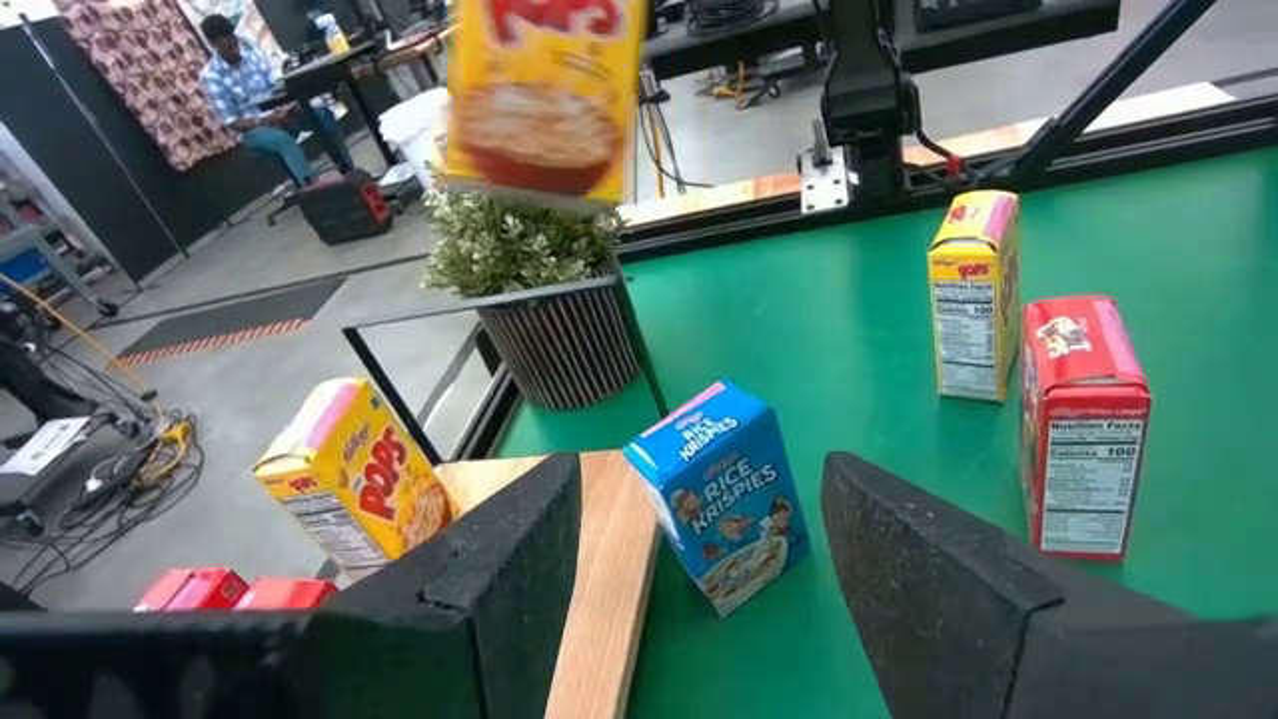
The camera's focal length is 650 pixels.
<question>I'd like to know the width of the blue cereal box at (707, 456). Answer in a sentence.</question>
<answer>The breadth of the blue cereal box at (707, 456) is about 0.075 metres.</answer>
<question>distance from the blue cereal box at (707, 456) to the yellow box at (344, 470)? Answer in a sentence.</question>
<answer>The blue cereal box at (707, 456) and the yellow box at (344, 470) sit about 0.203 metres from each other.</answer>
